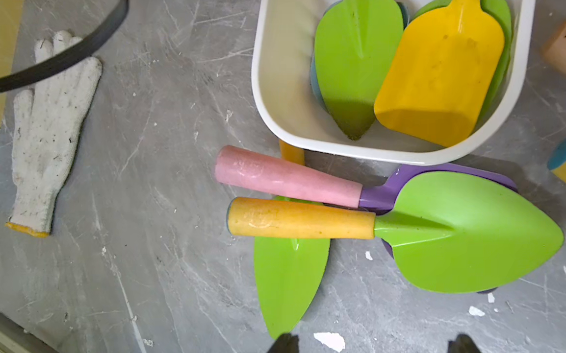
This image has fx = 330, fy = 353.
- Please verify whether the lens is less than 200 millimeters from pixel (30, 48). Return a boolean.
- false
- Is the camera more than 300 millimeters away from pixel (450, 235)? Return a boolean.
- false
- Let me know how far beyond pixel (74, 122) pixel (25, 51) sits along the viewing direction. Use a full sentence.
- Seen from the camera, pixel (25, 51) lies further off than pixel (74, 122) by about 98 millimeters.
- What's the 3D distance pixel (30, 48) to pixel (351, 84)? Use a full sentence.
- The real-world distance between pixel (30, 48) and pixel (351, 84) is approximately 503 millimeters.
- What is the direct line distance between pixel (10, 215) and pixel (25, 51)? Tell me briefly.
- The Euclidean distance from pixel (10, 215) to pixel (25, 51) measures 210 millimeters.
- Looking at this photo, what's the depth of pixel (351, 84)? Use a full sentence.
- From where the picture was taken, pixel (351, 84) is about 237 millimeters away.
